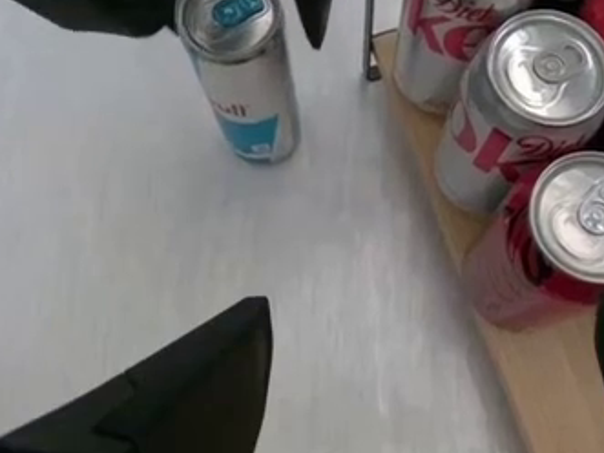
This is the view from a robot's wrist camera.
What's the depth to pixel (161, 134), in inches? 17 in
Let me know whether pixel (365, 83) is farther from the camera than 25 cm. yes
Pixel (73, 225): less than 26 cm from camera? no
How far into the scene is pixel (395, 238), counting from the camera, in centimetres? 40 cm
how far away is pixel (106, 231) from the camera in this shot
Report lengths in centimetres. 42 cm
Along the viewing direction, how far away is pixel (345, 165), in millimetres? 420 mm
